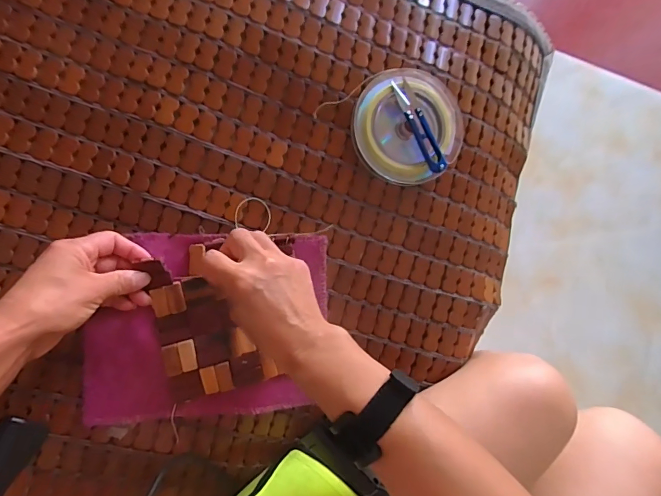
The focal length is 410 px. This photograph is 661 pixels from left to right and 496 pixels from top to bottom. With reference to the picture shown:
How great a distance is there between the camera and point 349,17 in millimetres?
432

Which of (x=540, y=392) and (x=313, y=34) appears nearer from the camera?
(x=540, y=392)

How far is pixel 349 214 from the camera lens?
0.428m

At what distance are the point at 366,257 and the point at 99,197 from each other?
0.264 meters

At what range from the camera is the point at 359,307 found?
1.411ft

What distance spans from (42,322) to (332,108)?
12.35 inches

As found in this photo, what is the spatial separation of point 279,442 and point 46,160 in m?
0.355

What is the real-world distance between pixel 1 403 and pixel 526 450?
0.468 m

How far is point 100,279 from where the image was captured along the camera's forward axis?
0.324m

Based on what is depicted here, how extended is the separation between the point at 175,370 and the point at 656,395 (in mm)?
989

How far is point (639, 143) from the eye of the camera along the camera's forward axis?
3.119ft

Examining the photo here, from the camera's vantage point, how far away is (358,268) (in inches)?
16.88

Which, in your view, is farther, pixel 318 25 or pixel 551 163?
pixel 551 163

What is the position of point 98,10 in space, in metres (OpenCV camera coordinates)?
(-0.220, -0.225, 0.383)

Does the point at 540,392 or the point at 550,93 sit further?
the point at 550,93

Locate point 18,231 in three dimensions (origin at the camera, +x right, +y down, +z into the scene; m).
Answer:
(-0.280, -0.015, 0.361)

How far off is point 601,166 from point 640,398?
0.504 metres

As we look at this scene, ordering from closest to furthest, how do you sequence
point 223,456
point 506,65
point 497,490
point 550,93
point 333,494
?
point 497,490, point 333,494, point 223,456, point 506,65, point 550,93

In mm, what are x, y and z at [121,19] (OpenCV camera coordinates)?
(-200, -218, 385)

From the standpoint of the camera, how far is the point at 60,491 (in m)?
0.360

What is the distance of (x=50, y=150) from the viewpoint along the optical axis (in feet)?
1.211

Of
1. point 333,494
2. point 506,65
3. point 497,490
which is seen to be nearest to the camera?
point 497,490

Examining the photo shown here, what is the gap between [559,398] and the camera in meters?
0.386
